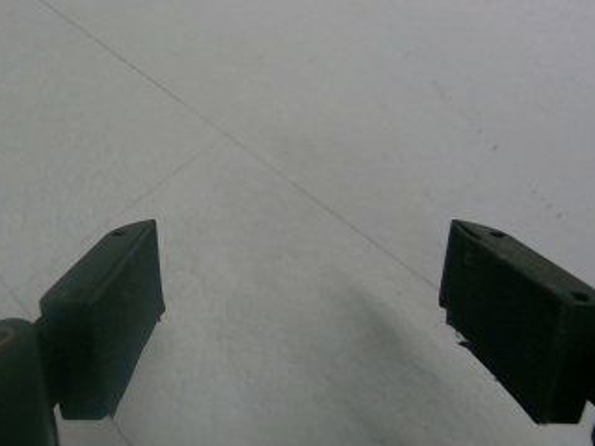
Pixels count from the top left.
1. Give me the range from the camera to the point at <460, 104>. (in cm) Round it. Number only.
19
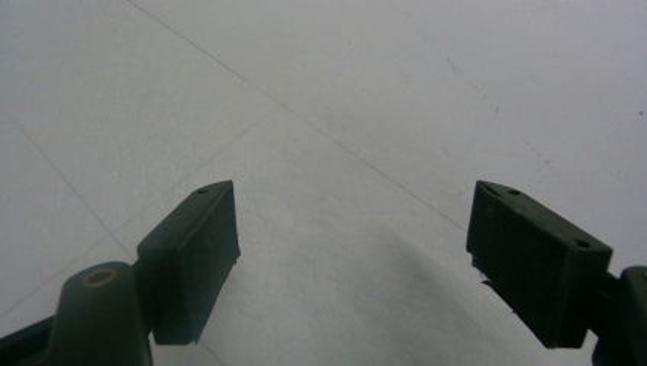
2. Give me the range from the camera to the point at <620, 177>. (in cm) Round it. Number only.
16
